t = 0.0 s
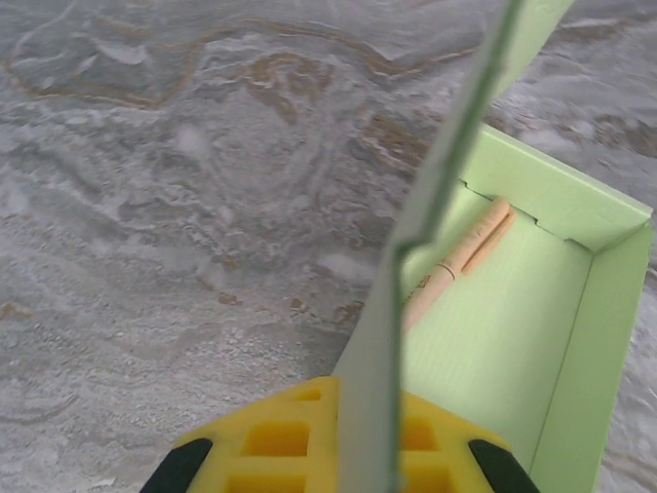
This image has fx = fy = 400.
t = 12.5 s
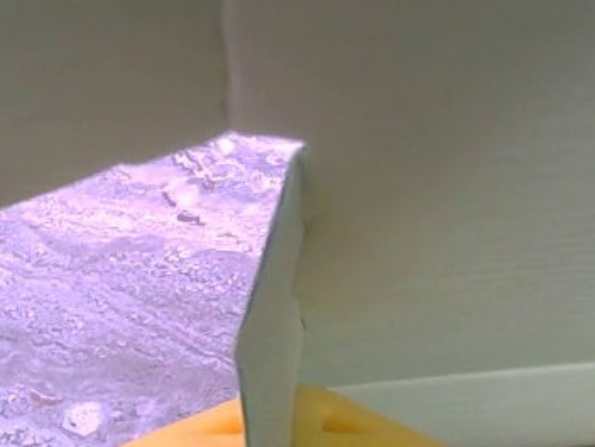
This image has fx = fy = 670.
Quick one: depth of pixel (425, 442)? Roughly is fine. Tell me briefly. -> The camera sees pixel (425, 442) at a depth of 3 inches.
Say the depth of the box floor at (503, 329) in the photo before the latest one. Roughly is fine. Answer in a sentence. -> The estimated depth of the box floor at (503, 329) in the photo before the latest one from the camera is 8 inches.
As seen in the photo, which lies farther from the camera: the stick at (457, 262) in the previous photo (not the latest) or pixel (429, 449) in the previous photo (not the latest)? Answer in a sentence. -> Of the stick at (457, 262) in the previous photo (not the latest) and pixel (429, 449) in the previous photo (not the latest), the one with the larger depth is the stick at (457, 262) in the previous photo (not the latest).
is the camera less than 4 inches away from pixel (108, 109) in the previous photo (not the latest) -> no
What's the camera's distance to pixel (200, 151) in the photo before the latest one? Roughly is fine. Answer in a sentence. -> Relative to the camera, pixel (200, 151) in the photo before the latest one sits at a depth of 9 inches.
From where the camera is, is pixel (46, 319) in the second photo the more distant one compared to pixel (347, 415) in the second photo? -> yes
